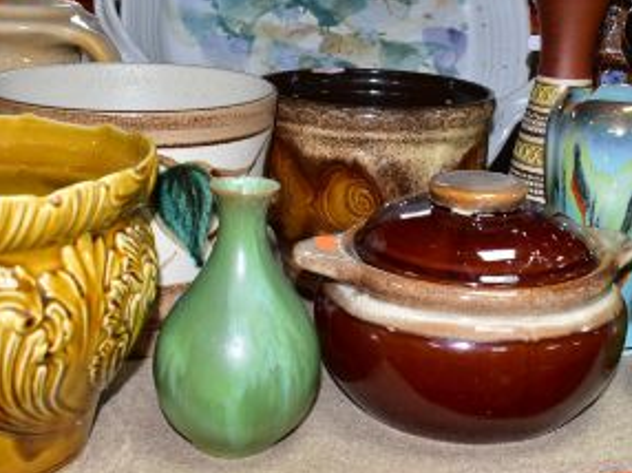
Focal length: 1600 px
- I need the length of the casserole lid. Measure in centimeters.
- It measures roughly 15.9 cm.
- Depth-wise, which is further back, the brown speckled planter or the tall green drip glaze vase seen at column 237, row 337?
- The brown speckled planter is farther.
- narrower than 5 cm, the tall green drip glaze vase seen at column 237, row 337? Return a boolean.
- False
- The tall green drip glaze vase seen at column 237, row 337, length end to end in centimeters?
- Roughly 18.2 cm at its longest.
